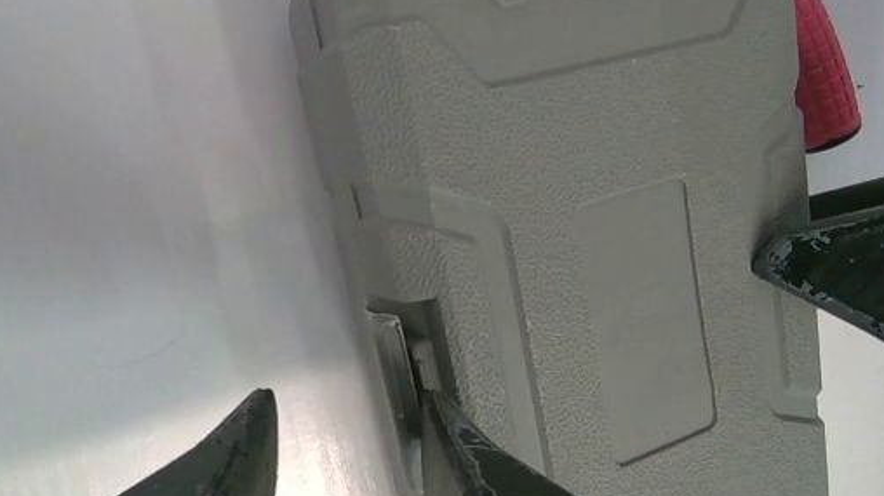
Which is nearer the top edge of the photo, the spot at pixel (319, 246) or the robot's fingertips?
the spot at pixel (319, 246)

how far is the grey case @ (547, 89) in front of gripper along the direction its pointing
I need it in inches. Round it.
~2 in

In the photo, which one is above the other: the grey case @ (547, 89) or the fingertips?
the grey case @ (547, 89)

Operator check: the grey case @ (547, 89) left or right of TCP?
right

